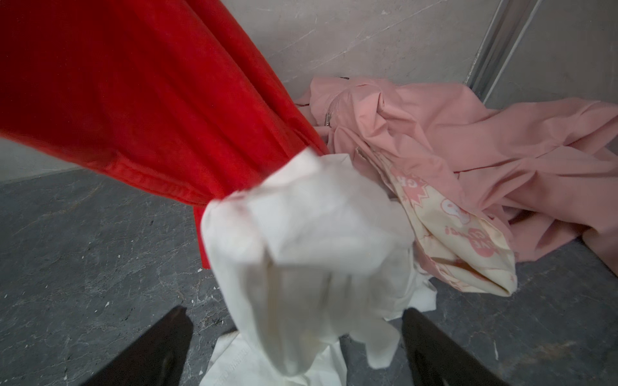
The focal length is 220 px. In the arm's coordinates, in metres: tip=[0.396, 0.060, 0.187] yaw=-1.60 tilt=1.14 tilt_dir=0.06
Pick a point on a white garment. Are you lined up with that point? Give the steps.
White garment: pixel (239, 366)
Spot straight below the gripper: (323, 349)
Error right in the picture ≈ -0.091 m
Error up in the picture ≈ -0.014 m
Picture right, in the arm's axes = (cos(yaw), sin(yaw)) = (cos(-1.60), sin(-1.60)) = (-0.029, -1.000)
Picture up, in the arm's axes = (-sin(yaw), cos(yaw)) = (1.000, -0.029)
Move = error right * picture right + error up * picture up = -0.091 * (-0.029, -1.000) + (-0.014) * (1.000, -0.029) = (-0.011, 0.091) m
New position = tip + move = (0.396, 0.060) + (-0.011, 0.091) = (0.385, 0.151) m
Length of the move = sqrt((-0.011)^2 + 0.091^2) = 0.092 m
Lined up (within 0.02 m)? 0.092 >= 0.02, so no
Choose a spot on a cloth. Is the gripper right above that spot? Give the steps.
Cloth: pixel (503, 181)
Spot straight below the gripper: (323, 349)
Error right in the picture ≈ 0.211 m
Error up in the picture ≈ 0.134 m
Picture right, in the arm's axes = (cos(yaw), sin(yaw)) = (cos(-1.60), sin(-1.60)) = (-0.029, -1.000)
Picture up, in the arm's axes = (-sin(yaw), cos(yaw)) = (1.000, -0.029)
Move = error right * picture right + error up * picture up = 0.211 * (-0.029, -1.000) + 0.134 * (1.000, -0.029) = (0.128, -0.215) m
New position = tip + move = (0.396, 0.060) + (0.128, -0.215) = (0.524, -0.155) m
Length of the move = sqrt(0.128^2 + (-0.215)^2) = 0.250 m
Lined up (within 0.02 m)? 0.250 >= 0.02, so no
